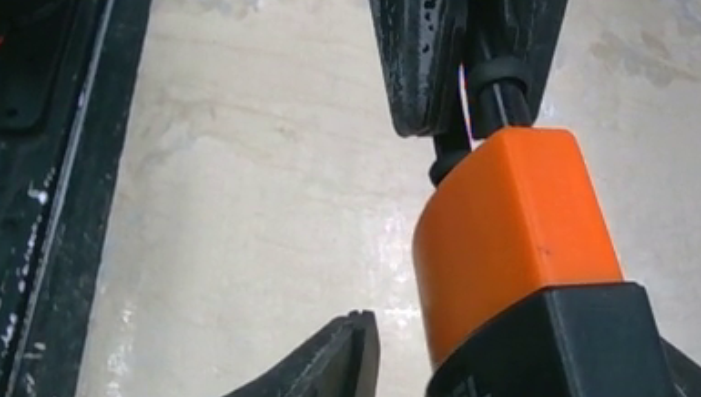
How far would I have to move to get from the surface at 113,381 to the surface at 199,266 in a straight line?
~7 cm.
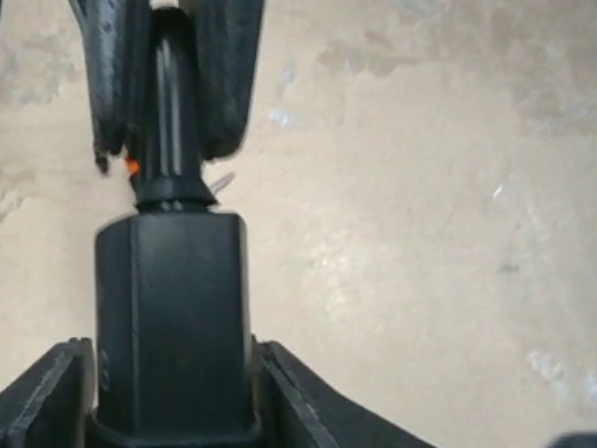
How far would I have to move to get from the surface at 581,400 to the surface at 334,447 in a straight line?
~36 cm.
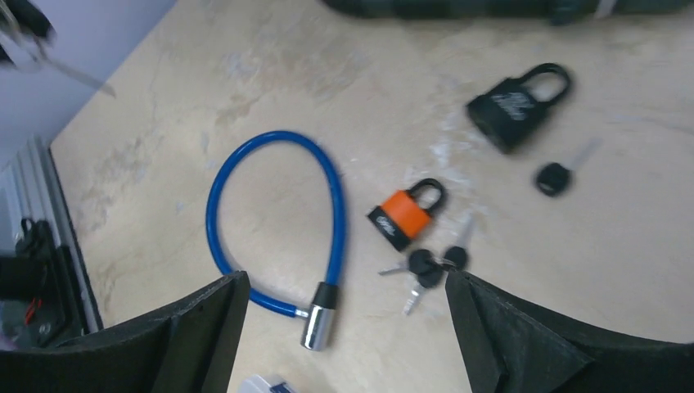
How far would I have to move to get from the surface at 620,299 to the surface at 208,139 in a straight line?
~48 cm.
